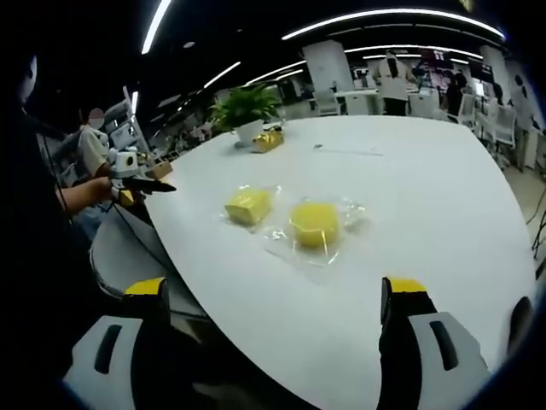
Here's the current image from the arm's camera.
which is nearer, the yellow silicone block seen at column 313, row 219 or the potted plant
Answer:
the yellow silicone block
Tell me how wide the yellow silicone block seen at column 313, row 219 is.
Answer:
approximately 7.1 centimeters
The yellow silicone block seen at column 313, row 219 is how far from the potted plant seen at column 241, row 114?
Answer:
approximately 75.1 centimeters
